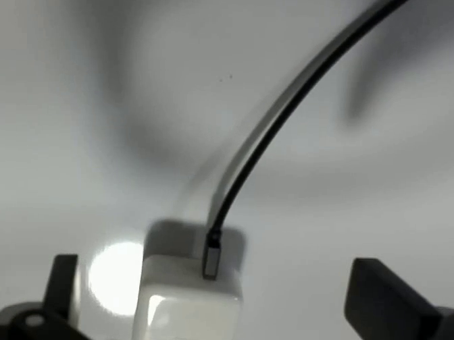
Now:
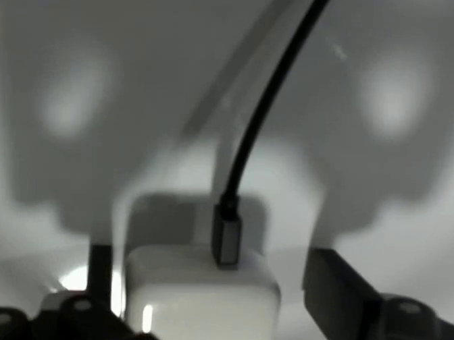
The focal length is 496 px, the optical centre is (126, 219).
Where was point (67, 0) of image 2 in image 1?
[121, 89]
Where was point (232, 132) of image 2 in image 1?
[224, 185]
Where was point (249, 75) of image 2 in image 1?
[240, 148]
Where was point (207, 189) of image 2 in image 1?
[204, 221]
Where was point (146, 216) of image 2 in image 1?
[160, 234]
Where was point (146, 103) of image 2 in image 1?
[167, 159]
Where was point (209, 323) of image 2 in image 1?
[190, 313]
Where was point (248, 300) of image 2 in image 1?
[217, 301]
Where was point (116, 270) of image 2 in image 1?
[136, 268]
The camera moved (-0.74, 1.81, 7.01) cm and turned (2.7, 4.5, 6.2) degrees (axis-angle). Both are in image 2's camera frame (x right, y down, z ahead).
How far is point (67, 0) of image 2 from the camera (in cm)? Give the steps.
Same point in image 1: (121, 89)
Lens distortion: small
With the camera's turn undone = (121, 89) rotated by (-2.7, -4.5, -6.2) degrees = (70, 116)
Parallax in y = 116 - 0 = 116 px
Pixels from centre = 116 - 219 = -103 px
Depth = (focal length × move down - pixels from centre × move ahead) / parallax = (496 × 1.81 - (-103) × 7.01) / 116 = (897.76 - (-722.03)) / 116 = 1619.79 / 116 = 14.0 cm
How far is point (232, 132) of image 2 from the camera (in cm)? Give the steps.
Same point in image 1: (224, 185)
Lens distortion: small
With the camera's turn undone = (224, 185) rotated by (-2.7, -4.5, -6.2) degrees = (181, 201)
Parallax in y = 201 - 132 = 69 px
Pixels from centre = 201 - 219 = -18 px
Depth = (focal length × move down - pixels from centre × move ahead) / parallax = (496 × 1.81 - (-18) × 7.01) / 69 = (897.76 - (-126.18)) / 69 = 1023.94 / 69 = 14.8 cm
